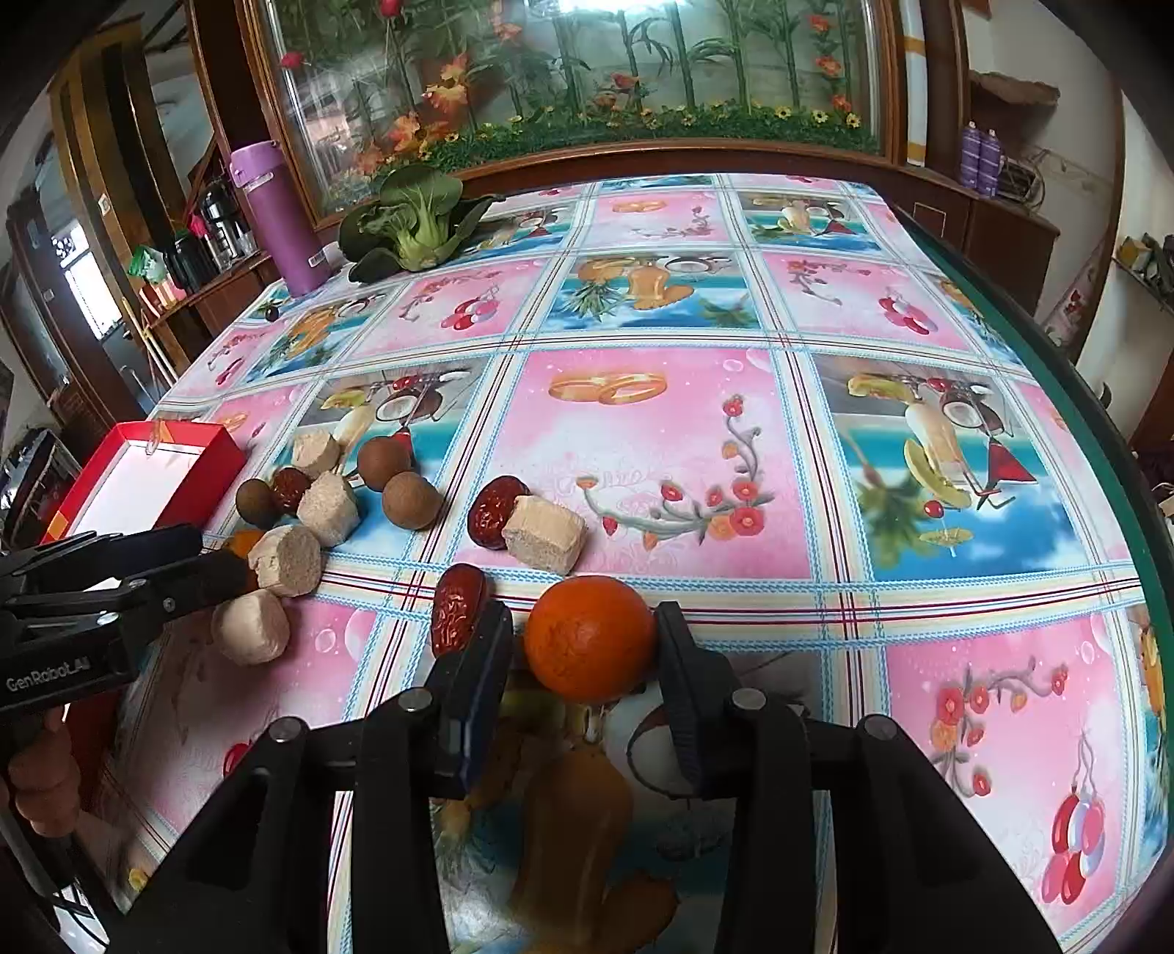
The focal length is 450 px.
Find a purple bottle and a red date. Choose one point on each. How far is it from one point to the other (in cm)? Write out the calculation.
Purple bottle: pixel (266, 183), depth ~ 32.4 cm
Red date: pixel (491, 511), depth ~ 14.5 cm
Gap across the image ~ 48.7 cm
Depth gap = 32.4 - 14.5 = 17.9 cm
Distance = sqrt(gap across the image**2 + depth gap**2) = sqrt(48.7**2 + 17.9**2) = 51.9 cm
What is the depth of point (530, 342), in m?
0.237
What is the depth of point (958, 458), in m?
0.144
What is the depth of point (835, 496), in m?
0.145
